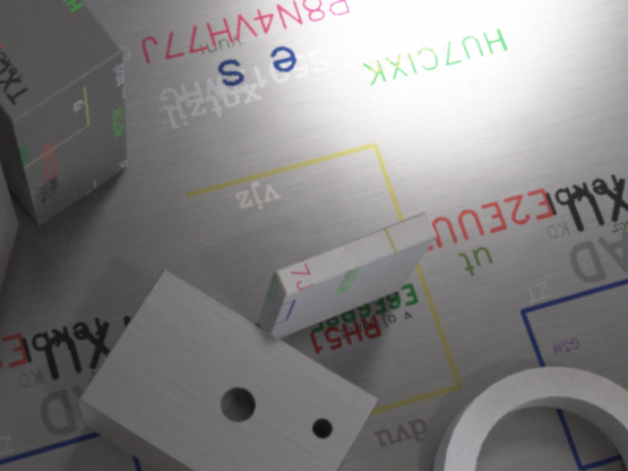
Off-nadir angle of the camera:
19°
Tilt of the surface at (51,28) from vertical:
90°
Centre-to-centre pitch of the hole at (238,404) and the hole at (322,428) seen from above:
3 cm
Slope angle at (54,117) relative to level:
90°
